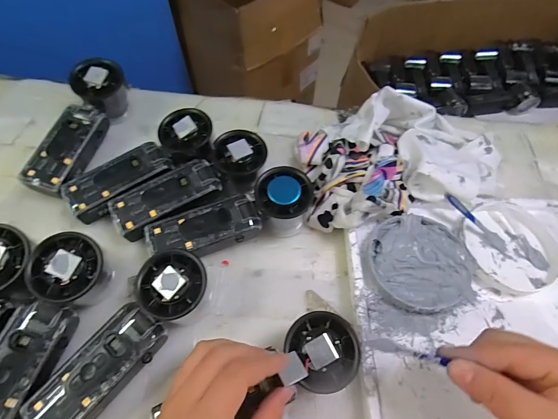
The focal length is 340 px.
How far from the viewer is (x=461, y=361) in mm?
224

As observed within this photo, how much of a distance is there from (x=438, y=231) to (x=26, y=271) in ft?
1.253

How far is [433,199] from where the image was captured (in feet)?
1.238

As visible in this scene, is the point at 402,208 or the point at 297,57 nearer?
the point at 402,208

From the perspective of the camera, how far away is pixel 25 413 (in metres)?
0.255

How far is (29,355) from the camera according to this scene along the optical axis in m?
0.271

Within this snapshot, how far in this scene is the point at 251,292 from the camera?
341mm

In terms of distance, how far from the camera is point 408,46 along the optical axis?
1.006m

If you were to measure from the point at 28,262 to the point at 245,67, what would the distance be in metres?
0.789

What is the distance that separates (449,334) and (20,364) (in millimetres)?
364

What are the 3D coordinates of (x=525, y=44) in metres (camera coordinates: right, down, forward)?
(0.636, -0.425, 0.883)

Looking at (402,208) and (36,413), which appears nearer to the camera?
(36,413)

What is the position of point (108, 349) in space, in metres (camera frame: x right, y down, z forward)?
(-0.136, 0.111, 0.272)

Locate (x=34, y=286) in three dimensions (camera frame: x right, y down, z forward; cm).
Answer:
(-19.9, 6.3, 27.8)

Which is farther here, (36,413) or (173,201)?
(173,201)

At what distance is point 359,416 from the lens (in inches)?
11.39

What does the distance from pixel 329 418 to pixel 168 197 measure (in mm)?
252

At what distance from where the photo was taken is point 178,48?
1.058 metres

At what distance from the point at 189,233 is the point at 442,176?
0.271m

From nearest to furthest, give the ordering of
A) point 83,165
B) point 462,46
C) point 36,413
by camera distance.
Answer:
1. point 36,413
2. point 83,165
3. point 462,46

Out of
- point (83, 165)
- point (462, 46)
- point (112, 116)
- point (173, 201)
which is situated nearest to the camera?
point (173, 201)

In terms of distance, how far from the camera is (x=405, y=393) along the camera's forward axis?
288mm

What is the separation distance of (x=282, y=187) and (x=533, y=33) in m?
0.944
